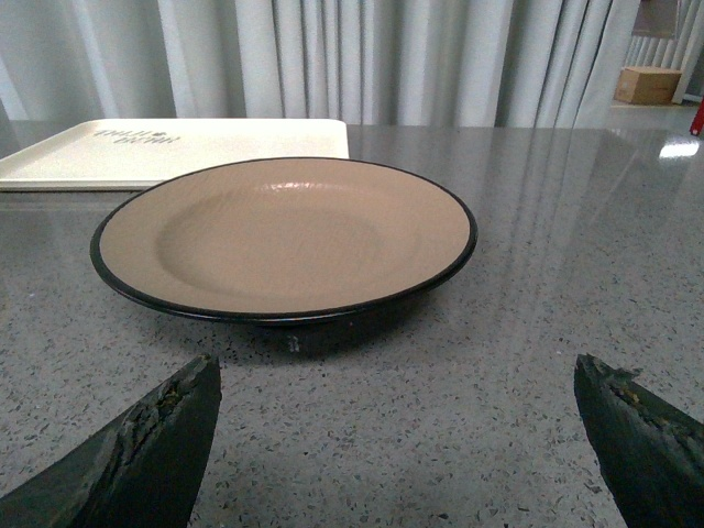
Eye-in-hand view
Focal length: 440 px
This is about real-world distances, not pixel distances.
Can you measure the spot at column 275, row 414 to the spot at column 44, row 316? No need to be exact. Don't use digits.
Sixteen centimetres
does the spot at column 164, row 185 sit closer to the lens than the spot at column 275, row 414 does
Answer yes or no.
No
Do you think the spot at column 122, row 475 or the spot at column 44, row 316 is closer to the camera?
The spot at column 122, row 475
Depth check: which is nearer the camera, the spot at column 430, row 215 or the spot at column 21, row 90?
The spot at column 430, row 215
